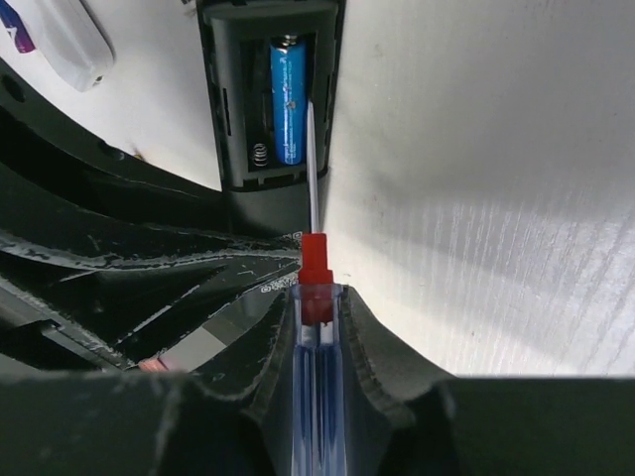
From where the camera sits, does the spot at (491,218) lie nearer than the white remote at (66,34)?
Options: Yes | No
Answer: Yes
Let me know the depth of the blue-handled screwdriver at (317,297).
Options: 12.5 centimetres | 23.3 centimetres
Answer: 12.5 centimetres
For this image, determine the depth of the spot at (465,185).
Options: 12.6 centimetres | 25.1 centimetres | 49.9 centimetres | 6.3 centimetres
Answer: 12.6 centimetres
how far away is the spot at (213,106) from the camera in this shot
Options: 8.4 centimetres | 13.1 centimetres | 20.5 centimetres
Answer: 13.1 centimetres
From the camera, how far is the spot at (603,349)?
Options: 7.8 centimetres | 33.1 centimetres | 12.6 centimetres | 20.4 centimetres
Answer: 12.6 centimetres
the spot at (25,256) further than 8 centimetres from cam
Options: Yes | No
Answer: Yes
